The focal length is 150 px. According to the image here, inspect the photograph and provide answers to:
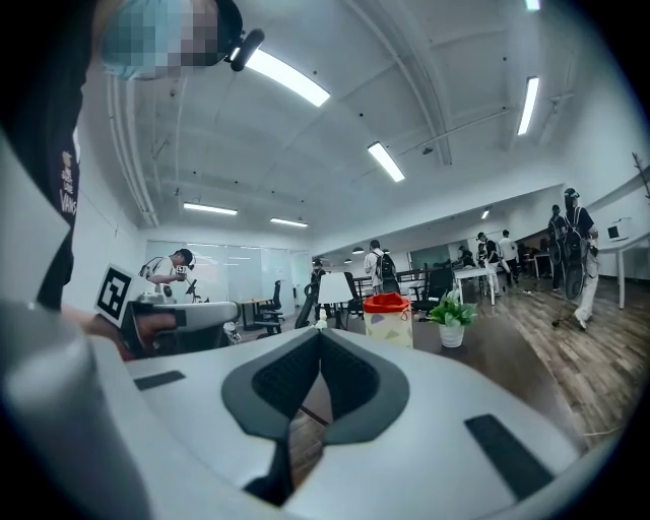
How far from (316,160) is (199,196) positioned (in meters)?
3.182

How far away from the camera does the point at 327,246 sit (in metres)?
5.701

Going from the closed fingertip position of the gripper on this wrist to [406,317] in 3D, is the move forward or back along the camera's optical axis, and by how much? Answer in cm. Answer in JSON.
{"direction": "forward", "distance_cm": 36.1}

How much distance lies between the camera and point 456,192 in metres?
2.778

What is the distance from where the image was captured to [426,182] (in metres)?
3.274

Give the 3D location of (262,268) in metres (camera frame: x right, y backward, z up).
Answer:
(-1.952, -4.641, -0.433)

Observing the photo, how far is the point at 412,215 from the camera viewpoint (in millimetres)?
3628

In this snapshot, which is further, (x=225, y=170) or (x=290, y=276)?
(x=290, y=276)

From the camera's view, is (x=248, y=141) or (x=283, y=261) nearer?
(x=248, y=141)

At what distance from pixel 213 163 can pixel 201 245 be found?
2.287 m

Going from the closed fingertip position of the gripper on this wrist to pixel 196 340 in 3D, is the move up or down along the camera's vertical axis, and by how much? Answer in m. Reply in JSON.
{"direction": "down", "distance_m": 0.051}

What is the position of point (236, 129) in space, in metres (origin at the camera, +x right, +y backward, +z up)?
(-1.566, -2.035, 2.241)

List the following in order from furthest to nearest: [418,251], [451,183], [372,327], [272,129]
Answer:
[418,251] → [451,183] → [272,129] → [372,327]

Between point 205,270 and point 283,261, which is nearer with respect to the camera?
point 205,270

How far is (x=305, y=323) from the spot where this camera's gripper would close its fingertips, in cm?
160.5

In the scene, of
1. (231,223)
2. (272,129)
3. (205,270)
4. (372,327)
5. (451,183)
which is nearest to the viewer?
(372,327)

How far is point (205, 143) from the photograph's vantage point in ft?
6.864

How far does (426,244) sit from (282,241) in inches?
199.06

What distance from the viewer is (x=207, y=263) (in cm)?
364.8

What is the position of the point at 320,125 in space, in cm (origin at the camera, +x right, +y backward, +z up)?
(-6.4, -226.8, 234.3)

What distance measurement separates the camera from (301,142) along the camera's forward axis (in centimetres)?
263.3

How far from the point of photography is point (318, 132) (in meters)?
2.418

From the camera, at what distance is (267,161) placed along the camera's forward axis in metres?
2.997

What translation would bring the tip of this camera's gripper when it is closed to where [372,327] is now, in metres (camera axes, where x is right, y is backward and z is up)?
(0.178, -0.393, -0.205)

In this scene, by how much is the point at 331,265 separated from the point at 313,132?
15.229 feet

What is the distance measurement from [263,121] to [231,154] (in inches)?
41.91

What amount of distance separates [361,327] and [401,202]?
3.950 meters
